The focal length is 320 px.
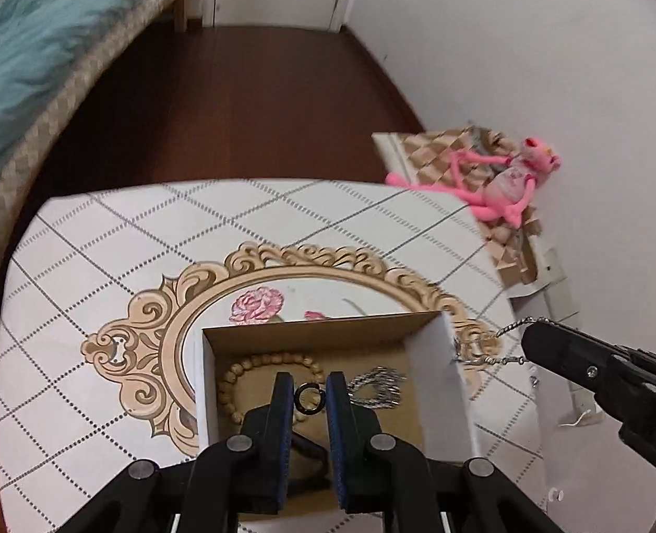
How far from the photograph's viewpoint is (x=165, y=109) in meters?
1.037

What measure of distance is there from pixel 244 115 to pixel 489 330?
1129 mm

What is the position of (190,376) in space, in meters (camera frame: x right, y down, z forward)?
(-0.109, 0.086, 0.225)

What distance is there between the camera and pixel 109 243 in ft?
0.863

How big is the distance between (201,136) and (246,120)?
18.4 cm

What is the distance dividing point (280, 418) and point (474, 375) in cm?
26.2

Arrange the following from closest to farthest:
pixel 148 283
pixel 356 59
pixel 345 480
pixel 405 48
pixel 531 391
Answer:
pixel 345 480 → pixel 148 283 → pixel 531 391 → pixel 405 48 → pixel 356 59

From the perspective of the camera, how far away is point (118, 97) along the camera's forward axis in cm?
103.3

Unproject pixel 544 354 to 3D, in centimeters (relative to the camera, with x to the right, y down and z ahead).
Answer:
(9.5, 3.5, 11.2)

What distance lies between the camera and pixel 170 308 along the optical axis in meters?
0.248

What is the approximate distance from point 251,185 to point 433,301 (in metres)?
0.228

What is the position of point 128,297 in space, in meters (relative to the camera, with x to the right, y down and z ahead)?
(-0.177, 0.024, 0.243)

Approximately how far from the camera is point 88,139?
0.884m

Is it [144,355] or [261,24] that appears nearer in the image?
[144,355]

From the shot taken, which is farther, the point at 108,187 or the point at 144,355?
the point at 108,187

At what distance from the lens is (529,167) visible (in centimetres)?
64.7

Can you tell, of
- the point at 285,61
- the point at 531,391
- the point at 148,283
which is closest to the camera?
the point at 148,283

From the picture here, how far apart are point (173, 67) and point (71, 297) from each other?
59.86 inches

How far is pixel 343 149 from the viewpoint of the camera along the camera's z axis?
43.78 inches

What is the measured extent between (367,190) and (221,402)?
277 millimetres

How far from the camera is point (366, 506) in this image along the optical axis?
63 mm

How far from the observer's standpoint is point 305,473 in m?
0.205

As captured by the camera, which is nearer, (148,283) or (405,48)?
(148,283)
